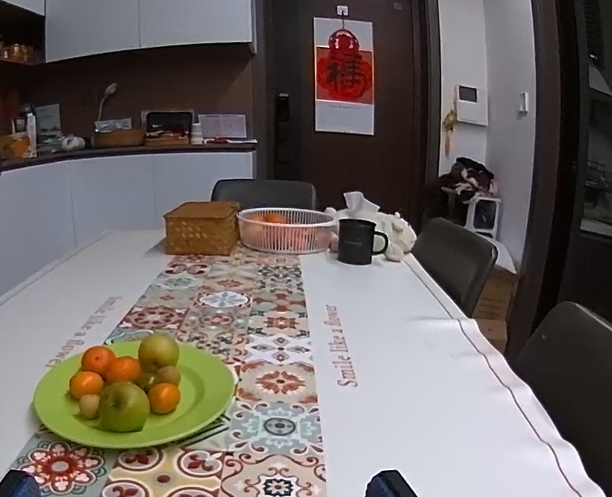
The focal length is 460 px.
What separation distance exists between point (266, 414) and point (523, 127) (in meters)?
2.02

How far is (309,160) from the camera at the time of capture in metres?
2.58

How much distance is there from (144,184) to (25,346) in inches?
64.58

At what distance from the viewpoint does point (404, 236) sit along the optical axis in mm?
1196

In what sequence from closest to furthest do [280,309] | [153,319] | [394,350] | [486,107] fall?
[394,350] → [153,319] → [280,309] → [486,107]

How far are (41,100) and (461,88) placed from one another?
2286 millimetres

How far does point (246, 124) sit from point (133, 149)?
1.934ft

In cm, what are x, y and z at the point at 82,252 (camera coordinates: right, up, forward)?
(-56.0, 0.4, 107.3)

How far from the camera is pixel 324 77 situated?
2482 mm

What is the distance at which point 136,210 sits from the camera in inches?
83.22

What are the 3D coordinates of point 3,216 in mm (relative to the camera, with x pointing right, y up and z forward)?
(-1090, 168, 1436)

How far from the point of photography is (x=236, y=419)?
0.44m

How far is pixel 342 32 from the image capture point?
7.982 ft

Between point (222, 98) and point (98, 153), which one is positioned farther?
point (222, 98)

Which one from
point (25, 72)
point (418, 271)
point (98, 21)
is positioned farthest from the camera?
point (25, 72)

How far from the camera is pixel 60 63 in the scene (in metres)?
1.99

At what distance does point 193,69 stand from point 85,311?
1875 mm

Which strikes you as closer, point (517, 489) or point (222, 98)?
point (517, 489)

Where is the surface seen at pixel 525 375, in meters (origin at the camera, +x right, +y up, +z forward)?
(0.321, -0.160, 0.590)

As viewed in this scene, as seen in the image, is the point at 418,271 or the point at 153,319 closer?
the point at 153,319

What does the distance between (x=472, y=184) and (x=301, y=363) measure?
1921 mm

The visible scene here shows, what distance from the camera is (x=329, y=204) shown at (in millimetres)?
2646

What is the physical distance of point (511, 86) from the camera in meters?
2.06
